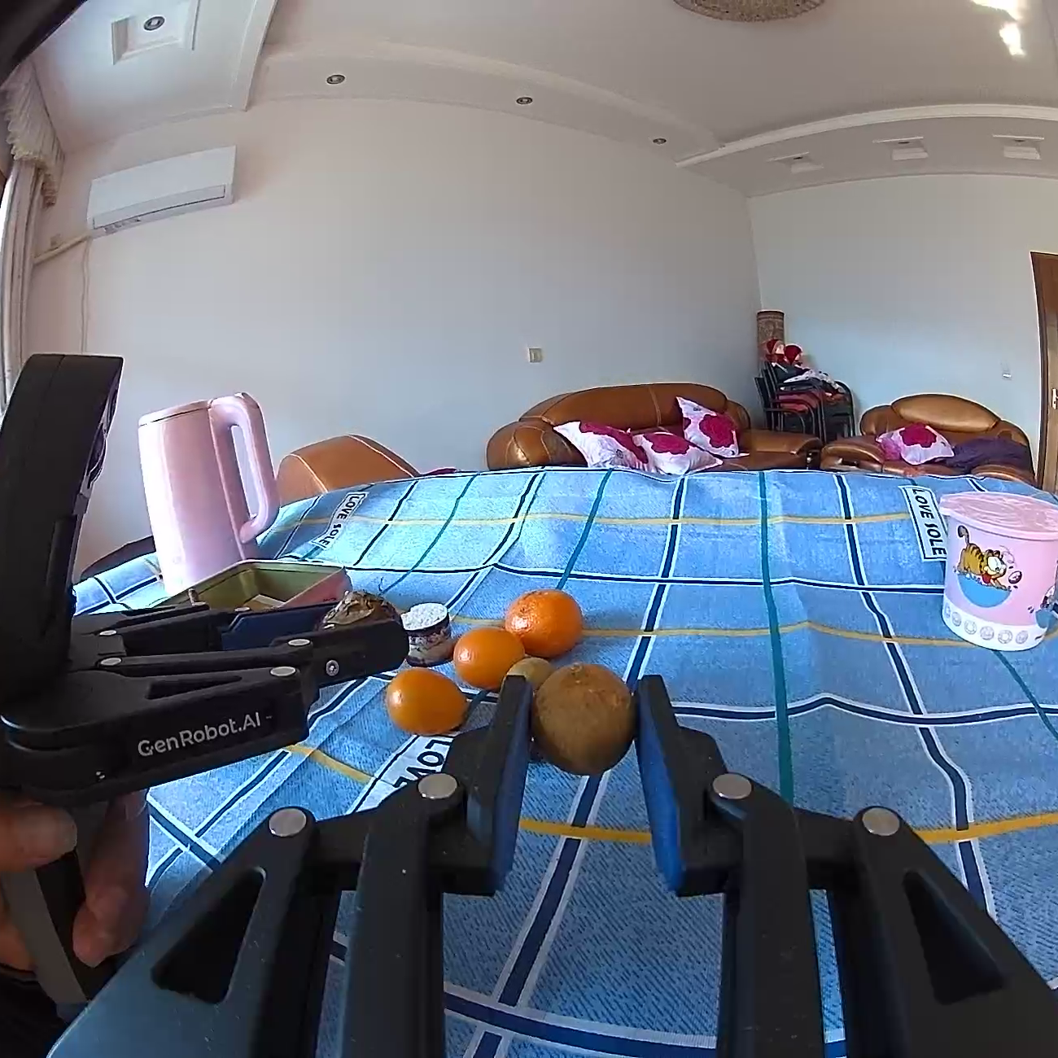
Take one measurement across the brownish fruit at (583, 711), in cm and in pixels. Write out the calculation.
True size ≈ 2.6 cm
Opposite edges: (583, 663), (583, 775)
Size in pixels = 775 - 663 = 112 px
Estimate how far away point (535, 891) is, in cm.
14.2
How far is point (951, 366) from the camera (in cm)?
284.1
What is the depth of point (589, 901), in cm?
13.7
